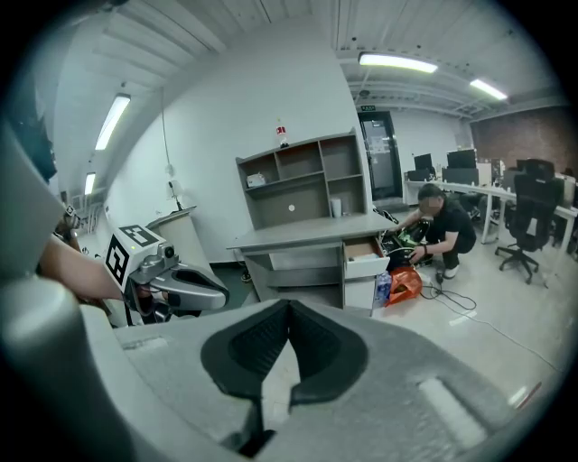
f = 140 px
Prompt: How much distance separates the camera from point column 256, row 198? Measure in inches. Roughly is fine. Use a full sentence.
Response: Point column 256, row 198 is at a depth of 45 in.

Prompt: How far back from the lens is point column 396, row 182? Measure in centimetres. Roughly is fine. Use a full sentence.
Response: Along the camera's viewing axis, point column 396, row 182 is 303 cm out.

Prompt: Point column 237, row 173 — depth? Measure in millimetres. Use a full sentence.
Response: The estimated depth of point column 237, row 173 from the camera is 1094 mm.

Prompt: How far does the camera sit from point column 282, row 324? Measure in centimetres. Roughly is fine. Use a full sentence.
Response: Point column 282, row 324 is at a depth of 9 cm.

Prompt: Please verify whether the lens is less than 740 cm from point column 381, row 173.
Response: yes

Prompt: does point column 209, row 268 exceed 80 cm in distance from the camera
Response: yes

